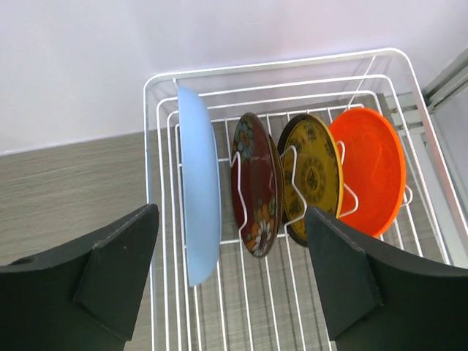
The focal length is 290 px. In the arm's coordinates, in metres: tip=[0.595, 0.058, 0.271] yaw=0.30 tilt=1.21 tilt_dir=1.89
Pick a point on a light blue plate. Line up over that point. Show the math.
Light blue plate: at (200, 171)
Spot straight below the gripper: (239, 249)
Gap right in the image ~ -0.025 m
Gap up in the image ~ 0.040 m
Image right, in the arm's axes = (cos(yaw), sin(yaw)) = (cos(0.30), sin(0.30)) = (0.955, 0.296)
Image up, in the arm's axes = (-sin(yaw), cos(yaw)) = (-0.296, 0.955)
Move = gap right * image right + gap up * image up = -0.025 * (0.955, 0.296) + 0.040 * (-0.296, 0.955) = (-0.036, 0.031) m
New position = tip + move = (0.595, 0.058) + (-0.036, 0.031) = (0.559, 0.089) m
Length of the move = sqrt((-0.036)**2 + 0.031**2) = 0.048 m
Lined up before the move (within 0.02 m)? 0.048 >= 0.02, so no
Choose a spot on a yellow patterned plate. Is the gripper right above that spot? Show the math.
Yellow patterned plate: at (319, 172)
Spot straight below the gripper: (239, 249)
Gap right in the image ~ 0.088 m
Gap up in the image ~ 0.074 m
Image right, in the arm's axes = (cos(yaw), sin(yaw)) = (cos(0.30), sin(0.30)) = (0.955, 0.296)
Image up, in the arm's axes = (-sin(yaw), cos(yaw)) = (-0.296, 0.955)
Move = gap right * image right + gap up * image up = 0.088 * (0.955, 0.296) + 0.074 * (-0.296, 0.955) = (0.062, 0.097) m
New position = tip + move = (0.595, 0.058) + (0.062, 0.097) = (0.657, 0.155) m
Length of the move = sqrt(0.062**2 + 0.097**2) = 0.115 m
Lined up (within 0.02 m)? 0.115 >= 0.02, so no
